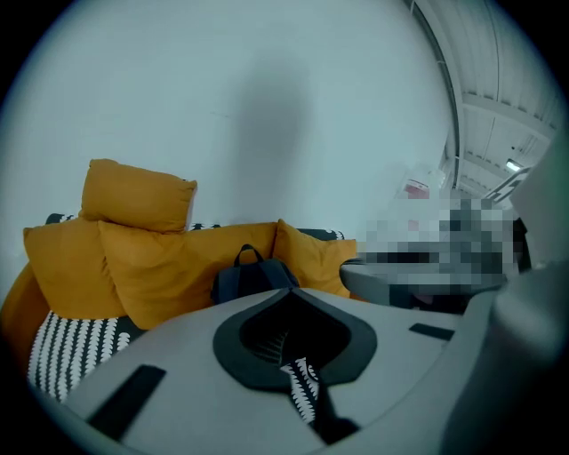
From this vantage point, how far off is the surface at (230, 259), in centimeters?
~33.4 cm
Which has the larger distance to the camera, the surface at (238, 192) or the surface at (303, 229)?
The surface at (303, 229)
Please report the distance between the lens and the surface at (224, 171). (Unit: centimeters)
~38.6 cm
